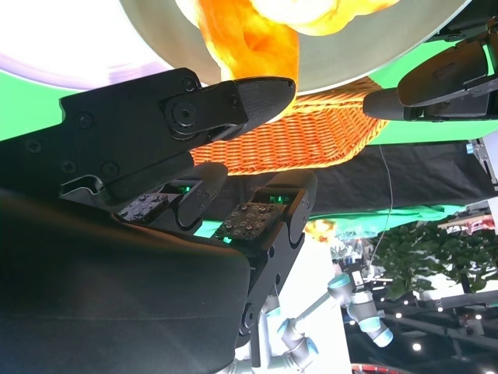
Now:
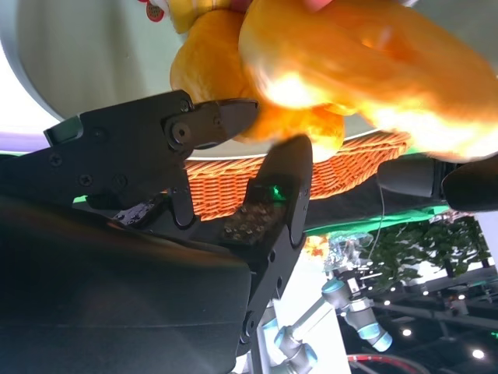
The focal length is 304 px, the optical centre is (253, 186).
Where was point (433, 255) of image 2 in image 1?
[449, 268]
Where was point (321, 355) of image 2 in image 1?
[323, 351]
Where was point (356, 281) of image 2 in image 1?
[361, 274]
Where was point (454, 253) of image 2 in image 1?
[472, 268]
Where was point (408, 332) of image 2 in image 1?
[419, 346]
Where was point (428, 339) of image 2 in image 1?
[439, 356]
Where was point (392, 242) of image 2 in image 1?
[407, 251]
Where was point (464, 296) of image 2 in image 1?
[480, 316]
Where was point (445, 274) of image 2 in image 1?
[461, 290]
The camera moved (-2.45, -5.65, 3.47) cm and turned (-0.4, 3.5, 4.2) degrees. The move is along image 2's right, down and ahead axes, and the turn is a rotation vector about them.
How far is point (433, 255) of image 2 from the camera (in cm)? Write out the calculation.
Match in image 1: (449, 268)
Lens distortion: small
Without the rotation = (449, 268) rotated by (0.4, -3.5, -4.2) degrees = (428, 249)
Shift in y = 249 − 255 = -6 px, too small to triangulate
Estimated depth ≈ 377.0 cm
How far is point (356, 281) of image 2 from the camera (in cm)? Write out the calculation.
Match in image 1: (361, 274)
Lens distortion: small
Without the rotation = (361, 274) rotated by (0.4, -3.5, -4.2) degrees = (346, 263)
Shift in y = 263 − 281 = -18 px
Pixels from centre = 263 − 186 = 77 px
Depth = (focal length × move down − pixels from centre × move ahead) ÷ shift = (304 × (-5.65) − 77 × 3.47) ÷ (-18) = (-1717.6 − 267.19) ÷ (-18) = -1984.79 ÷ (-18) = 110.3 cm
